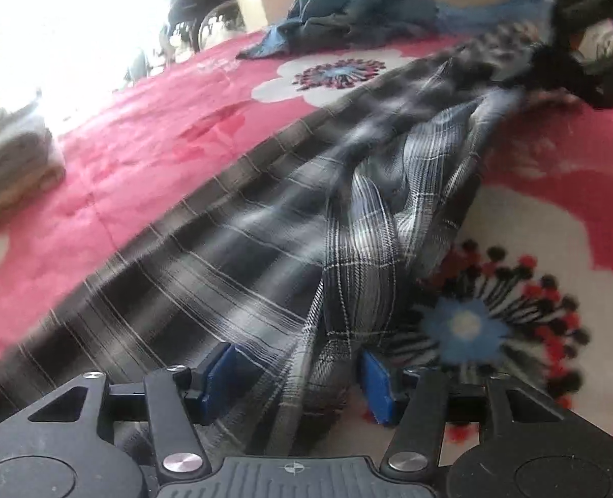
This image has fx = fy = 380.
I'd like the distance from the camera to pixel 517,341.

Approximately 16.0 centimetres.

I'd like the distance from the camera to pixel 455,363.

Approximately 16.3 centimetres.

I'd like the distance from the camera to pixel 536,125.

Approximately 27.5 centimetres.

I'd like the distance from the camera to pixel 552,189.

Approximately 22.2 centimetres.

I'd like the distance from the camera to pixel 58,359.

Approximately 18.3 centimetres.

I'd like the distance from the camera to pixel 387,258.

Approximately 15.8 centimetres.

